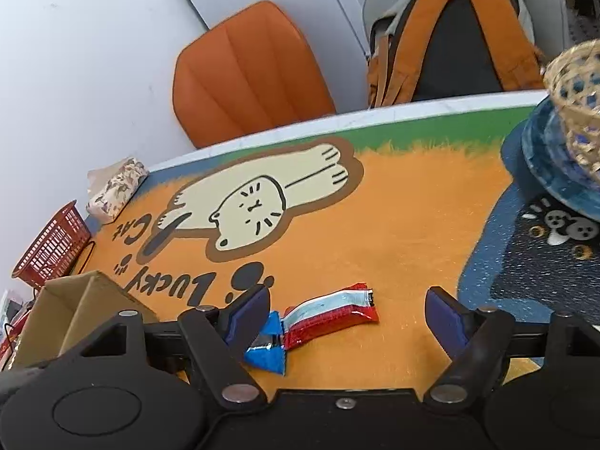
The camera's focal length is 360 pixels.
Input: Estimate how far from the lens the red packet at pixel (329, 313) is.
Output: 0.22 metres from the camera.
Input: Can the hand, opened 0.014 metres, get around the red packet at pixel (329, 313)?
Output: no
